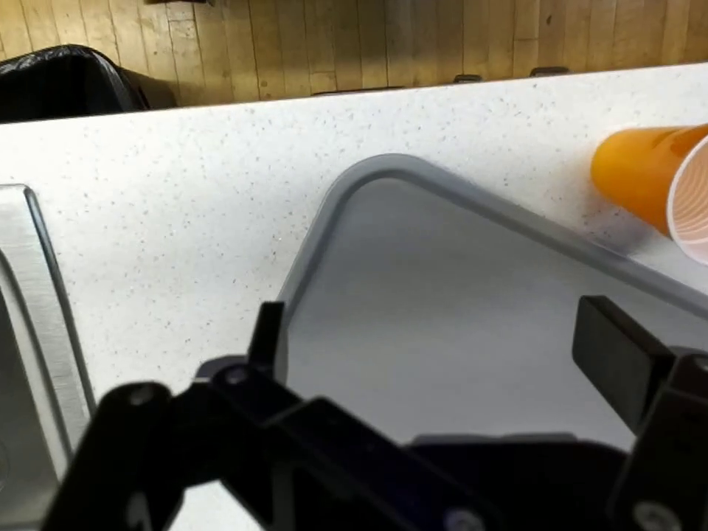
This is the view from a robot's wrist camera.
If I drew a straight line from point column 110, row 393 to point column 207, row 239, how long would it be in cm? about 32.0 cm
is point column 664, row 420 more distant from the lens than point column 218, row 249 no
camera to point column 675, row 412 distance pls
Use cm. about 9.8 cm
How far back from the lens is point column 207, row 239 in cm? about 41.8 cm
